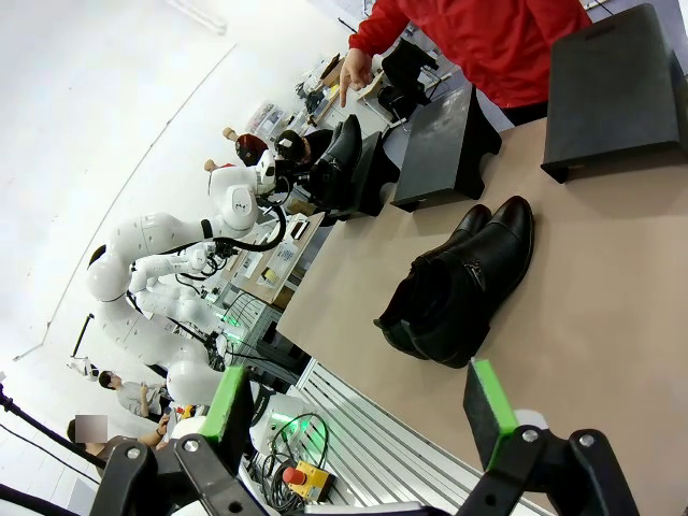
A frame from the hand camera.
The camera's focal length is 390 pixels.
1. The surface at 278,374 and the surface at 292,25: distance? Answer in meters. Reply in plain English.
Looks like 4.74 m.
2. What's the depth of the surface at 55,151 in this frame? Answer in meters. Reply in plain English.
I'd say 3.57 m.
3. The surface at 271,393 is how far from the camera? Answer in meters. Reply in plain English.
Roughly 1.05 m from the viewpoint.
4. Which sits further from the lens, the surface at 168,53 or the surface at 292,25? Reply in plain English.
It would be the surface at 292,25.
5. Between the surface at 539,100 and the surface at 278,374, how much farther out is the latter? Answer in meters. Reply in plain English.
I'd say 1.30 m.
